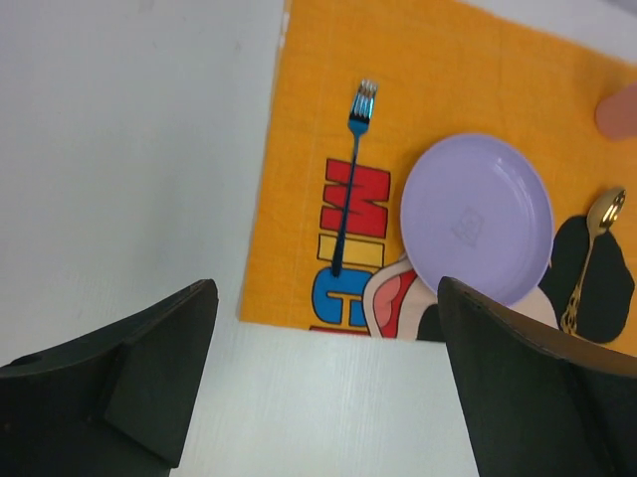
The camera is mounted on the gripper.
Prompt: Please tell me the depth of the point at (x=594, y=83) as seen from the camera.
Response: 533 millimetres

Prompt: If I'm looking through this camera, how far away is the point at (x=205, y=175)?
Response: 375 millimetres

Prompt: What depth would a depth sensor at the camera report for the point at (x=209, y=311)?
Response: 142 millimetres

